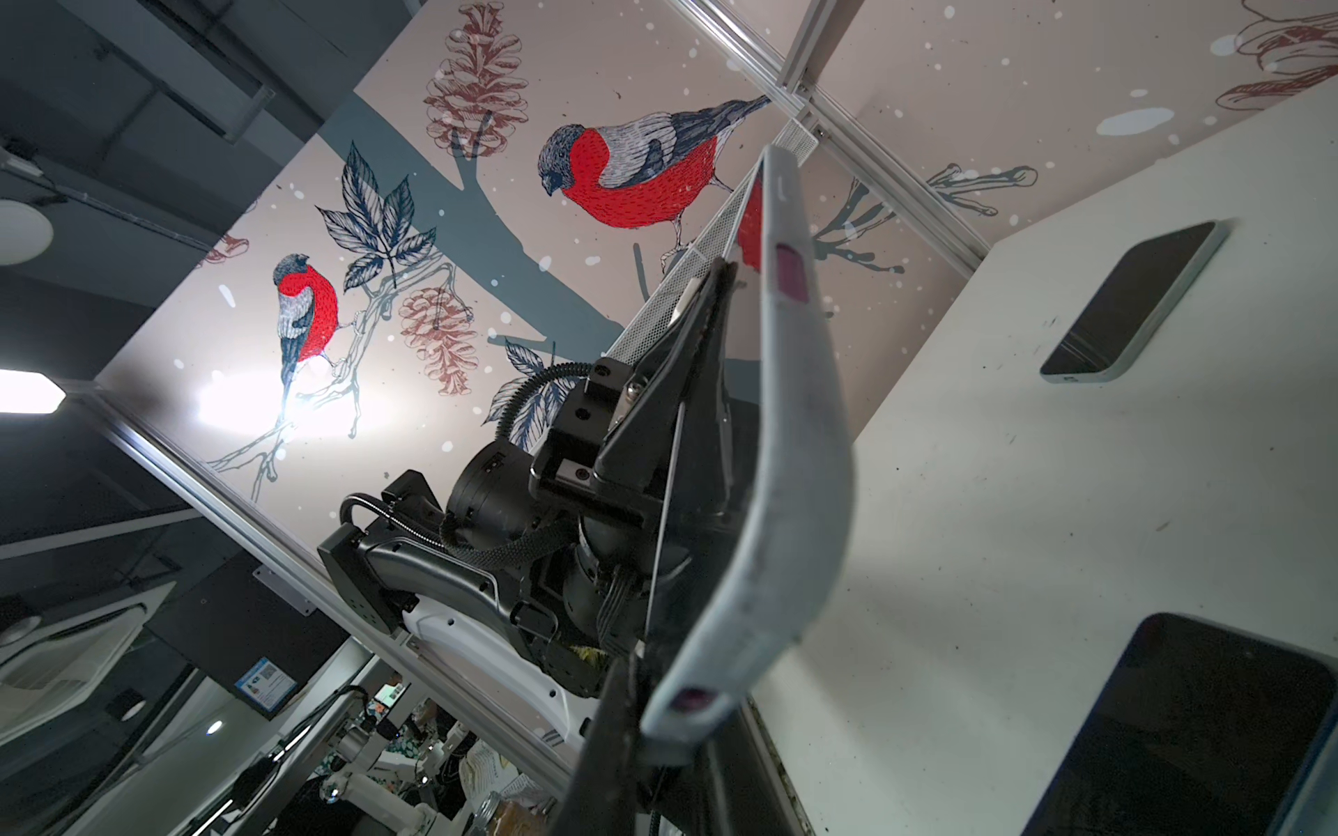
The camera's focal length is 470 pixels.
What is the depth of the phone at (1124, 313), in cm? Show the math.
Actual size ≈ 15.5 cm
Edges: (1074, 382), (1189, 227)
Size in the image = √((1189 - 1074)² + (382 - 227)²) = 193 px
Depth = focal length × actual size / size in the image = 470 × 15.5 / 193 = 37.7 cm
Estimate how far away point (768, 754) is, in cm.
44.1
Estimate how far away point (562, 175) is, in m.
0.763
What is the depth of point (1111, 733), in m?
0.233
